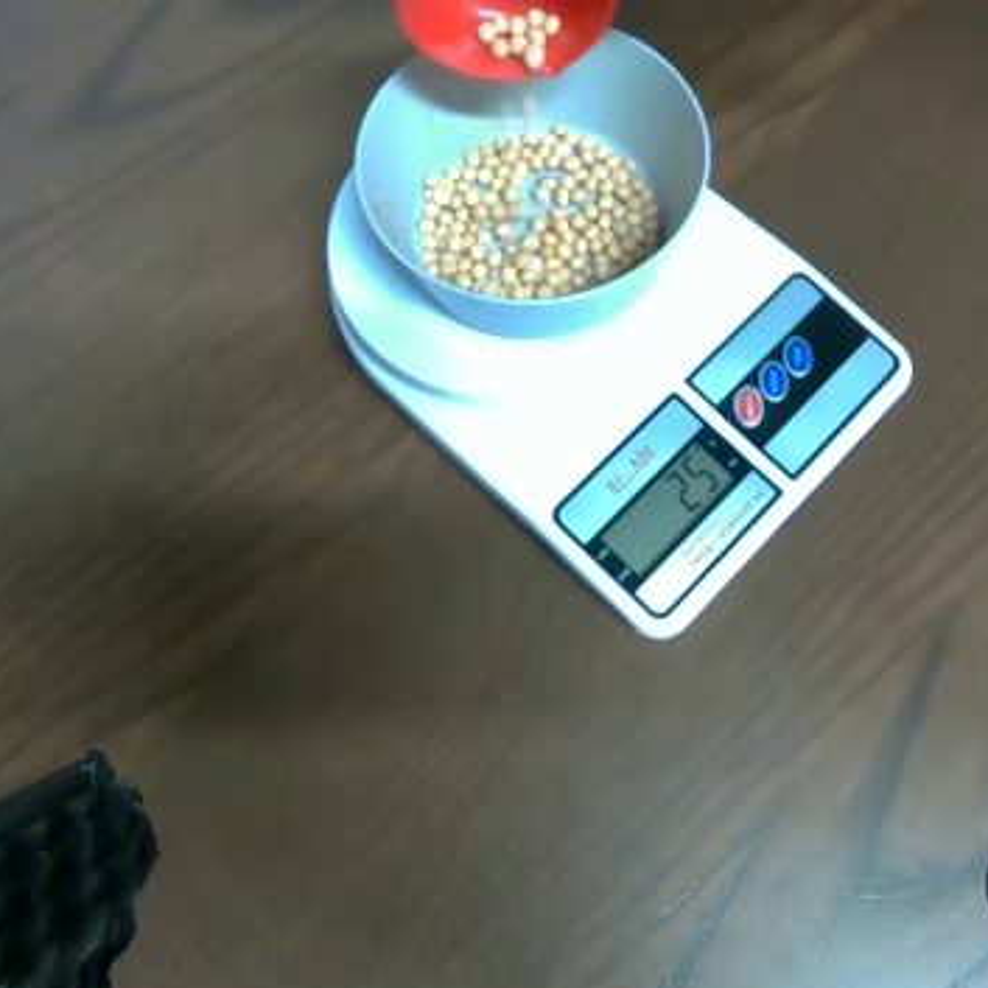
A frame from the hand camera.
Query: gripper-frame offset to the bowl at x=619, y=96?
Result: 1.7 cm right, 6.0 cm up, 30.4 cm forward
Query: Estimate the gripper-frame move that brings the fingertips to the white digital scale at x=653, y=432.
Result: 3.0 cm right, 5.3 cm down, 24.6 cm forward
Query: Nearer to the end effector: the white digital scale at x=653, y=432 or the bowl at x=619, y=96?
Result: The white digital scale
